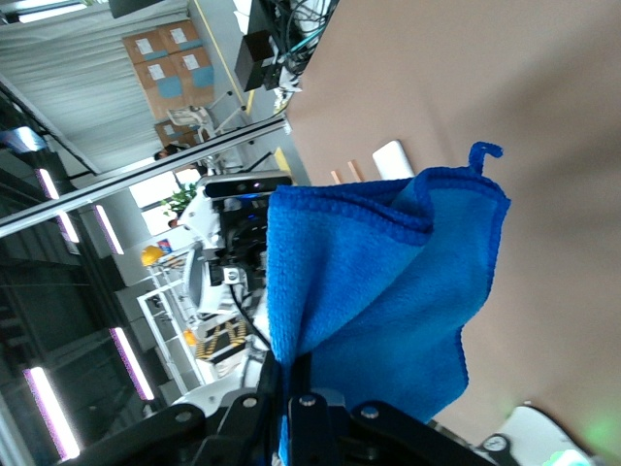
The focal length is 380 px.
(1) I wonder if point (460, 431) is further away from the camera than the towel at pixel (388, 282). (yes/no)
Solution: Yes
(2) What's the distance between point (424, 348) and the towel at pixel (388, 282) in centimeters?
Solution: 4.5 cm
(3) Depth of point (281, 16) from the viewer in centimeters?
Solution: Somewhere near 99.7 cm.
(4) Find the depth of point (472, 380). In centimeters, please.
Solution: Close to 93.4 cm.
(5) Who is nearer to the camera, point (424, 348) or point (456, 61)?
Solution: Going with point (424, 348).
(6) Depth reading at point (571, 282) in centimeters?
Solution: Maybe 55.8 cm.
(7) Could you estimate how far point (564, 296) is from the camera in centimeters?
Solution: Maybe 58.0 cm.
